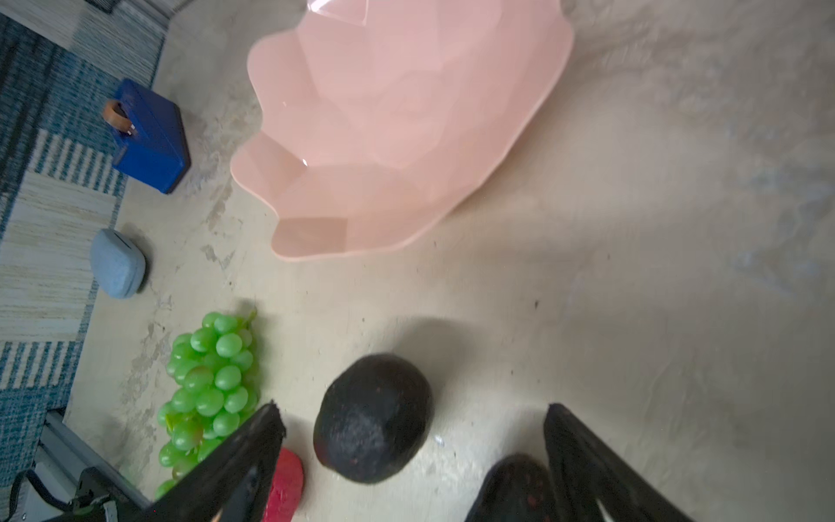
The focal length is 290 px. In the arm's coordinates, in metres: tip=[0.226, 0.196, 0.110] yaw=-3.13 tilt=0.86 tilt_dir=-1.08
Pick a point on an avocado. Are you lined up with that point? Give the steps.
Avocado: at (375, 412)
Spot straight below the gripper: (488, 386)
Error right in the image ≈ -0.043 m
Error up in the image ≈ -0.008 m
Image right, in the arm's axes = (cos(yaw), sin(yaw)) = (cos(-3.13), sin(-3.13)) = (-1.000, -0.012)
Image up, in the arm's axes = (-sin(yaw), cos(yaw)) = (0.012, -1.000)
Move = error right × image right + error up × image up = -0.043 × (-1.000, -0.012) + (-0.008) × (0.012, -1.000) = (0.043, 0.009) m
Target = tip + move = (0.226, 0.196) + (0.043, 0.009) = (0.269, 0.205) m
Length of the move = √(0.043² + 0.009²) = 0.044 m
Lined up (within 0.02 m)? 0.044 ≥ 0.02, so no
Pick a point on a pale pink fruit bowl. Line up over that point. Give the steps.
Pale pink fruit bowl: at (401, 91)
Spot straight below the gripper: (488, 386)
Error right in the image ≈ -0.055 m
Error up in the image ≈ 0.221 m
Image right, in the arm's axes = (cos(yaw), sin(yaw)) = (cos(-3.13), sin(-3.13)) = (-1.000, -0.012)
Image up, in the arm's axes = (-sin(yaw), cos(yaw)) = (0.012, -1.000)
Move = error right × image right + error up × image up = -0.055 × (-1.000, -0.012) + 0.221 × (0.012, -1.000) = (0.058, -0.220) m
Target = tip + move = (0.226, 0.196) + (0.058, -0.220) = (0.284, -0.024) m
Length of the move = √(0.058² + (-0.220)²) = 0.228 m
Lined up to begin with (within 0.02 m)? 0.228 ≥ 0.02, so no
